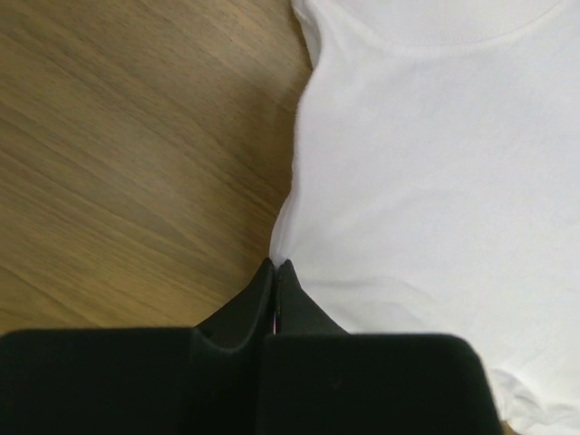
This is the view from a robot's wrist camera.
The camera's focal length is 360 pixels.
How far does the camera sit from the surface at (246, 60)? Estimated at 16.6 cm.
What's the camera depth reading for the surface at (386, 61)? About 16.9 cm from the camera.
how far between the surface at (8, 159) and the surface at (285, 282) The distance is about 15.3 cm.
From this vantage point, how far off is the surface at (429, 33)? Close to 16.7 cm.
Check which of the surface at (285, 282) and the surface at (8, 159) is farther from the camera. The surface at (8, 159), it's more distant.
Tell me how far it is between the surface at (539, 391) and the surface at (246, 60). 29.0 cm
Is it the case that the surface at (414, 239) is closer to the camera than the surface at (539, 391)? yes
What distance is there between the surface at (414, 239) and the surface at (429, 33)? That's roughly 10.5 cm.
